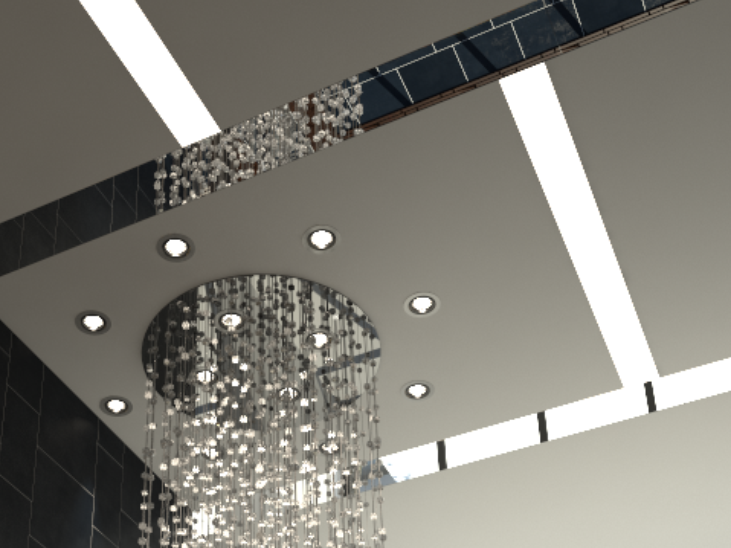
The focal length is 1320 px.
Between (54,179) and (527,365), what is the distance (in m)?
2.78

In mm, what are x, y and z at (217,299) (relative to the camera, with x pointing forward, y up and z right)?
(6984, -127, -762)

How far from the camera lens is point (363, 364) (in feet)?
23.1

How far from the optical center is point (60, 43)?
5.82 meters

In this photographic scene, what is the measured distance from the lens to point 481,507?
8559mm

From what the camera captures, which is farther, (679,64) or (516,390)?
(516,390)

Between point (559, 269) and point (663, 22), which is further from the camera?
point (559, 269)

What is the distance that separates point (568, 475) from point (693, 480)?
0.80m

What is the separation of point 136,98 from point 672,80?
2287 millimetres

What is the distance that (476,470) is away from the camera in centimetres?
825

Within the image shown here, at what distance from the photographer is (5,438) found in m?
6.64

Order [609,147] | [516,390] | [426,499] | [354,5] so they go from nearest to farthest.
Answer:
[354,5], [609,147], [516,390], [426,499]

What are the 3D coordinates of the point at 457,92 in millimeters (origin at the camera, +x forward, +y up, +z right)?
(6143, 739, 381)

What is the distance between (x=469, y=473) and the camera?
27.2 ft

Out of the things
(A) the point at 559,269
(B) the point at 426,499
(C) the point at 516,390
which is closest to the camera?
(A) the point at 559,269

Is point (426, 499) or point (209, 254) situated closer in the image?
point (209, 254)

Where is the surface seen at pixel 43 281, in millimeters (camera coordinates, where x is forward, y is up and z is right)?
(6824, -25, -1631)

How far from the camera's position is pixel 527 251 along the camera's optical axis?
6.87 metres

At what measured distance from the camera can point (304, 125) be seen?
245 inches

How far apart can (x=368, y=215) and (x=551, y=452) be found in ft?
7.57

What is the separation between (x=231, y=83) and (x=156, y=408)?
229 cm

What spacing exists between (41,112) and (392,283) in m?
1.95

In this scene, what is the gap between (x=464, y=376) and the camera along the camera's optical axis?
24.8ft
